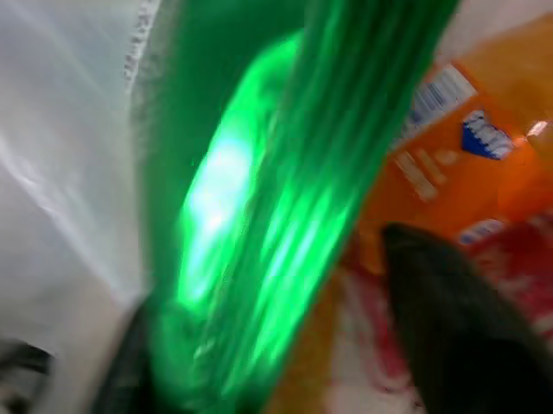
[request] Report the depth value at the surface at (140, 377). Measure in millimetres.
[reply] 63mm
